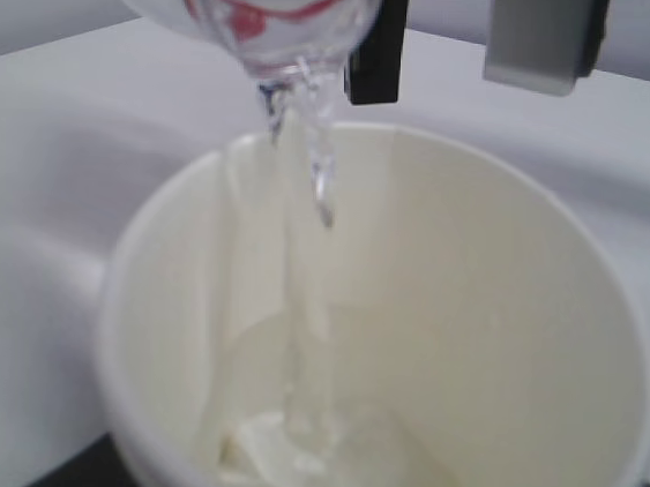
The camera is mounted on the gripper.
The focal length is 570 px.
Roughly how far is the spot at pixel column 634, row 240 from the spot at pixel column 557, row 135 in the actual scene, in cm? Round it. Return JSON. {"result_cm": 13}
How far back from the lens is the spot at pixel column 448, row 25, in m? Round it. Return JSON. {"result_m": 0.59}
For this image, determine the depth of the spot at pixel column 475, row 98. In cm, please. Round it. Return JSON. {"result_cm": 44}
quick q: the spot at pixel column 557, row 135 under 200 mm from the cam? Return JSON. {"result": false}
